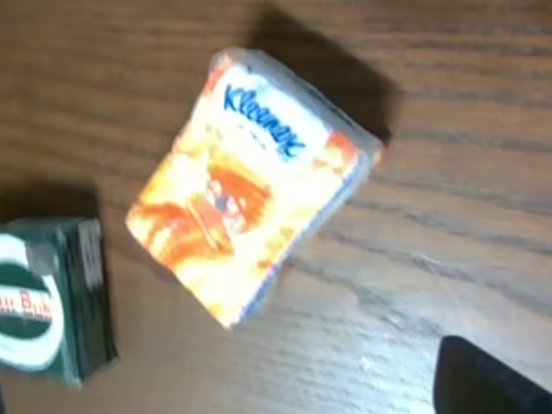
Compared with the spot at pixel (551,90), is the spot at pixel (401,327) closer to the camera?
No.
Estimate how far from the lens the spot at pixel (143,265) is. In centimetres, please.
About 24cm.
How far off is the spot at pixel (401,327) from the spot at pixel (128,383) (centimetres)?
About 12cm.
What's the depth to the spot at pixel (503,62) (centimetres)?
About 17cm.
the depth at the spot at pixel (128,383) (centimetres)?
About 25cm.
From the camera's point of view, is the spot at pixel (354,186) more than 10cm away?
Yes.
